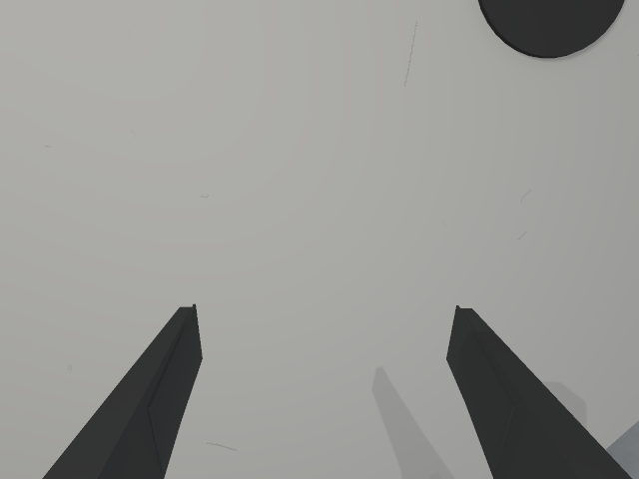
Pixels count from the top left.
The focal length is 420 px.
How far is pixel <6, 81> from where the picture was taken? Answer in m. It's 0.242 m away.
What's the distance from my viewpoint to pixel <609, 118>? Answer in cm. Close to 28.1 cm.
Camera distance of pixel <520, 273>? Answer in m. Its depth is about 0.291 m.
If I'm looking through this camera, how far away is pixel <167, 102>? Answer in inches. About 9.9 in from the camera.
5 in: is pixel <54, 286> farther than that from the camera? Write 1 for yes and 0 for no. 1
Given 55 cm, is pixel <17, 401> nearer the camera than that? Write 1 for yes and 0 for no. 1
